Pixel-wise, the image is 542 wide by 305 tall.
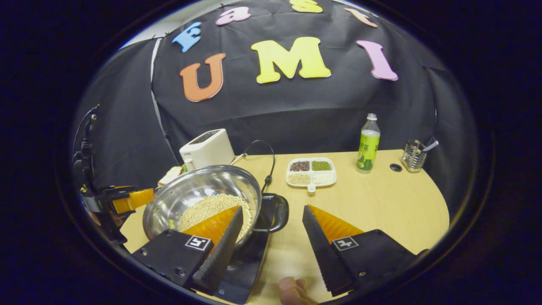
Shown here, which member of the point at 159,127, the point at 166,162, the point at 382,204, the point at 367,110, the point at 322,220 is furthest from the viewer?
the point at 166,162

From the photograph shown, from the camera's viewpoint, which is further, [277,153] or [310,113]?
[277,153]

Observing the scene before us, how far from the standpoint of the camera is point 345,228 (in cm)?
8.5

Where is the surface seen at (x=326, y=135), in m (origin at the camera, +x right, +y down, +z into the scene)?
(0.272, -0.114, 0.629)

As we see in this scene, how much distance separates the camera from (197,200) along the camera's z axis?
30.2 centimetres

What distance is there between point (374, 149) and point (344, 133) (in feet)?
0.97

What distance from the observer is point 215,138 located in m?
0.46

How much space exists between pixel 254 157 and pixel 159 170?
0.74 m

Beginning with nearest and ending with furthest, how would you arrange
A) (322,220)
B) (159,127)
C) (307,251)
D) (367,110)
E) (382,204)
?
(322,220) → (307,251) → (382,204) → (367,110) → (159,127)

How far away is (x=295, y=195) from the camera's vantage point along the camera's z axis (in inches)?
14.45

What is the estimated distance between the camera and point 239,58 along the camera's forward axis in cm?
50.2

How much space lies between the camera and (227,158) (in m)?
0.56

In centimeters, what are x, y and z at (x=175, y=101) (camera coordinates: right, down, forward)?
(-55.6, -35.4, 57.7)

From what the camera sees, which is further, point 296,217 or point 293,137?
point 293,137

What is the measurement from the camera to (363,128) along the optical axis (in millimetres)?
339

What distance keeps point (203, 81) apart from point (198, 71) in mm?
81

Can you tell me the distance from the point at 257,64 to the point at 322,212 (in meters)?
0.71

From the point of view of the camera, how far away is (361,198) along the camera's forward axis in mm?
293

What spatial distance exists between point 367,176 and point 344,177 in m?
0.08

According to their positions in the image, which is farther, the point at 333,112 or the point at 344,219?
the point at 333,112

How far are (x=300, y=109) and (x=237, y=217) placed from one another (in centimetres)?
59.5

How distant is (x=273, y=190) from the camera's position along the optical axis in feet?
1.30

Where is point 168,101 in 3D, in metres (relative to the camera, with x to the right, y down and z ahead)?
(-0.605, -0.365, 0.564)
